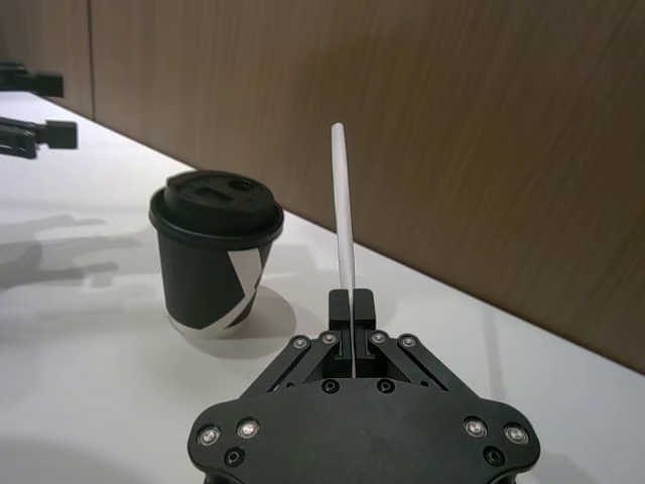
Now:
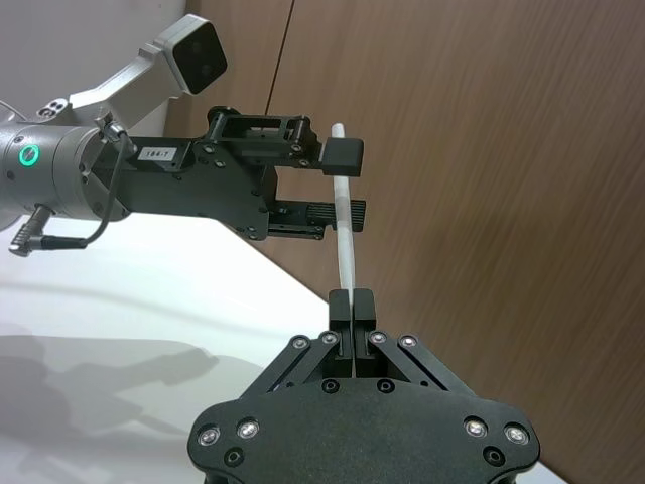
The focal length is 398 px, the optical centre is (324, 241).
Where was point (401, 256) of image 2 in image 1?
[271, 105]
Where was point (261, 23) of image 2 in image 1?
out of view
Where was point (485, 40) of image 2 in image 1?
out of view
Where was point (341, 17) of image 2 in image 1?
out of view
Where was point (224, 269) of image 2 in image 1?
[79, 156]
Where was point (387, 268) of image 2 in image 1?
[259, 121]
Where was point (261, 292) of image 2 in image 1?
[128, 173]
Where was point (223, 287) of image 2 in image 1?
[79, 173]
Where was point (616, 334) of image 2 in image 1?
[473, 139]
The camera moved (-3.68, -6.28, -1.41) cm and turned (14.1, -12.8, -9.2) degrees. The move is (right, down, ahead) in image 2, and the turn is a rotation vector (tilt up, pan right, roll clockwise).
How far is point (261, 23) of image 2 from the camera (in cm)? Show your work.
Match in image 1: out of view, so can't triangulate
Depth by eye: about 75.6 cm
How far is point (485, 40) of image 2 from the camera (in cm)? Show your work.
Match in image 1: out of view, so can't triangulate
Depth by eye: about 44.4 cm
